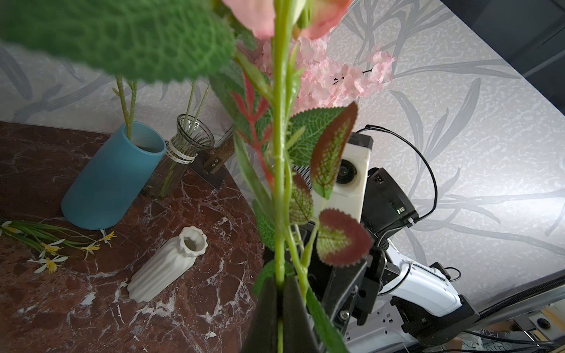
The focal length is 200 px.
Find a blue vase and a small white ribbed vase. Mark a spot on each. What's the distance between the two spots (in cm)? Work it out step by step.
Blue vase: pixel (106, 186), depth ≈ 33.8 cm
Small white ribbed vase: pixel (173, 259), depth ≈ 32.7 cm
Difference across the image ≈ 16.4 cm
Depth difference = 33.8 - 32.7 = 1.1 cm
Distance = √(difference across the image² + depth difference²) = √(16.4² + 1.1²) = 16.4 cm
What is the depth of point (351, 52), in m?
0.742
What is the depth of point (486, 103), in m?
0.592
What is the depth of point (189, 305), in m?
0.447
